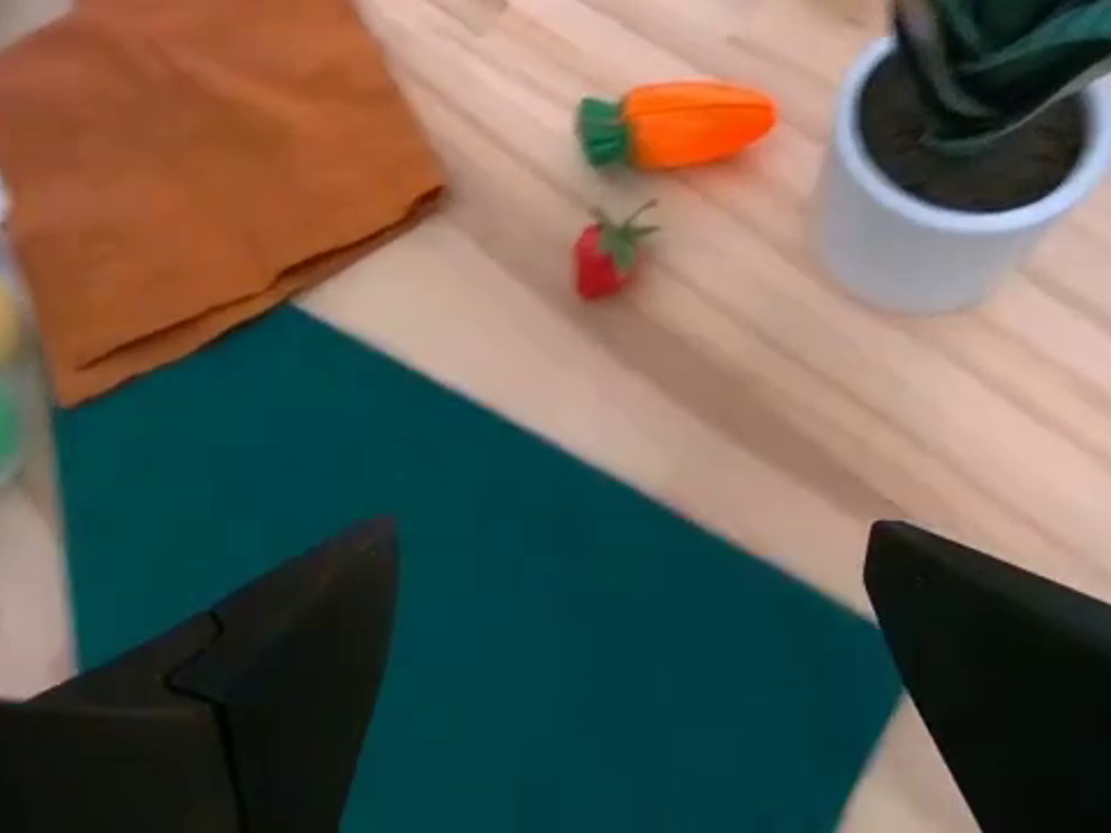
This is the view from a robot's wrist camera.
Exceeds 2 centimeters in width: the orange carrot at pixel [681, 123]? Yes.
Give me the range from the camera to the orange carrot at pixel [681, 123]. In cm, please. 34.3 centimeters.
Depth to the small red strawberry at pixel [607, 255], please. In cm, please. 33.4 centimeters.
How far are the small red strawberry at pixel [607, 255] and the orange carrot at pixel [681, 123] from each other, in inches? 2.8 inches.
